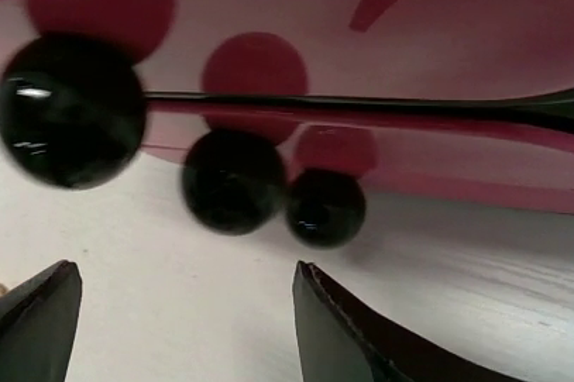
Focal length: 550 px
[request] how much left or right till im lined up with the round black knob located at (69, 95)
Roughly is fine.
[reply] left 2 cm
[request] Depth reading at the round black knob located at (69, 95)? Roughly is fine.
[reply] 10 cm
